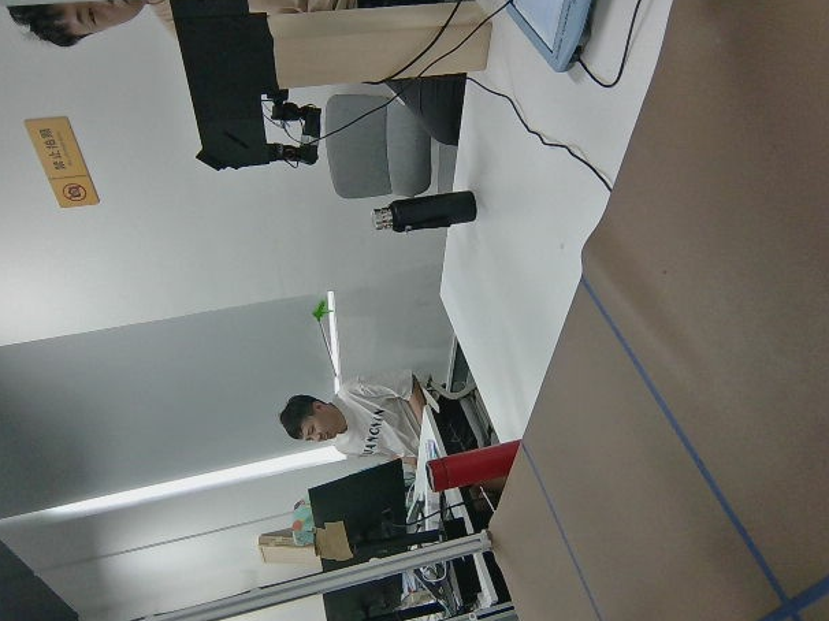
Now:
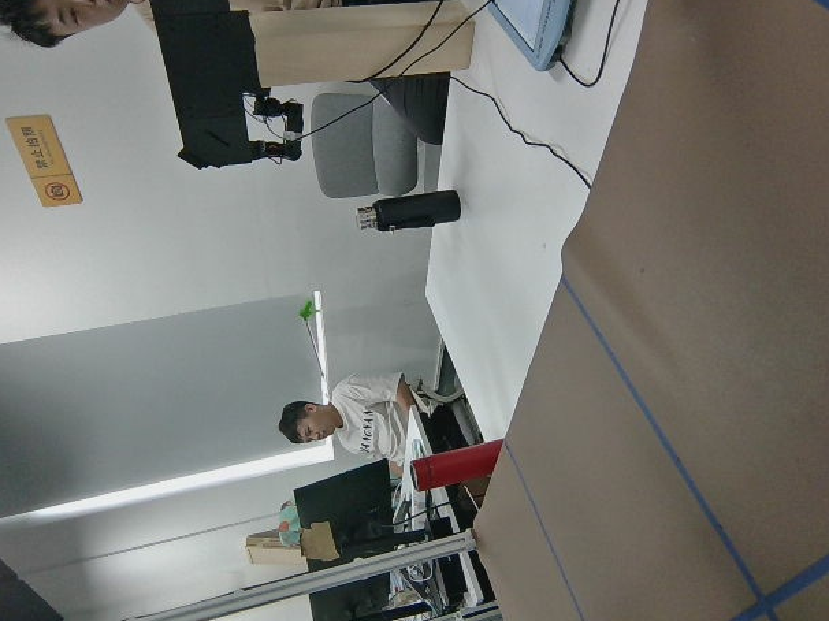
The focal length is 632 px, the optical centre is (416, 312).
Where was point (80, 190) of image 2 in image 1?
[96, 192]
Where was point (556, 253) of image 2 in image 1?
[575, 254]
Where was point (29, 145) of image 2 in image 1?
[47, 147]
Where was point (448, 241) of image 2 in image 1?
[463, 241]
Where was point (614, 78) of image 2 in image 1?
[635, 79]
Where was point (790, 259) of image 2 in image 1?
[817, 260]
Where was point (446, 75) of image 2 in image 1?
[462, 77]
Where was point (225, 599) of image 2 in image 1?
[241, 598]
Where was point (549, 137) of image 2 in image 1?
[567, 138]
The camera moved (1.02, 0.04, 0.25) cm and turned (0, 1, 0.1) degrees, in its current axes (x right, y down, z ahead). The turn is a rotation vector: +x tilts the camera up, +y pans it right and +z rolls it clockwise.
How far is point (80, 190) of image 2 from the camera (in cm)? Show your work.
Match in image 1: (96, 192)
Lens distortion: small
Corrected for the turn = (96, 192) rotated by (0, -1, -0.1) degrees = (82, 191)
Disparity in x = 82 - 80 = 2 px, too small to triangulate
Depth ≈ 258.2 cm
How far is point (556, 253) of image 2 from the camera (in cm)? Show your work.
Match in image 1: (575, 254)
Lens distortion: small
Corrected for the turn = (575, 254) rotated by (0, -1, -0.1) degrees = (563, 254)
Disparity in x = 563 - 556 = 7 px, too small to triangulate
Depth ≈ 100.4 cm
